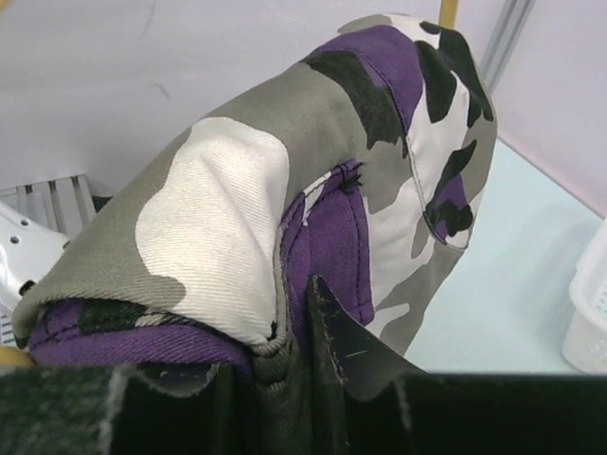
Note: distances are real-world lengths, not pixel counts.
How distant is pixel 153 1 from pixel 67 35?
0.107 metres

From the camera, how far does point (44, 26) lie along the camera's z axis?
0.515 metres

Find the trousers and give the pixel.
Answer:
[291, 178]

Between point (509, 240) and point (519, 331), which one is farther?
point (509, 240)

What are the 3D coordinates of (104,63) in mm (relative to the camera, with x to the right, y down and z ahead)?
(-245, -201, 572)

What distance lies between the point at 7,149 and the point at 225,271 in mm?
613

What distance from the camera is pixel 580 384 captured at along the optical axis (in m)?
0.035

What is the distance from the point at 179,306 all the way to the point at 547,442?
0.073 m

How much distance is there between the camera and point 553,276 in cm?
64.2

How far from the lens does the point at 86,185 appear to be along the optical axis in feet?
2.119

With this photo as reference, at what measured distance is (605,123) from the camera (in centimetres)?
74.0

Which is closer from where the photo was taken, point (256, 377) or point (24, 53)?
point (256, 377)

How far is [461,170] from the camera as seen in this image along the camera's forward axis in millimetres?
249

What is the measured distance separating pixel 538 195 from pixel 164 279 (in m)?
0.794

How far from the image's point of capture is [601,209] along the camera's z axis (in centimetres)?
77.6

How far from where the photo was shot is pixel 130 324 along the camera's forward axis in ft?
0.299

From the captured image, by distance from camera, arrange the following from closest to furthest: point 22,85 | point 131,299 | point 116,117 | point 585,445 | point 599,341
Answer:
point 585,445 → point 131,299 → point 599,341 → point 22,85 → point 116,117

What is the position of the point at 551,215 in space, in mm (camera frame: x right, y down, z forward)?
(382, -19, 740)
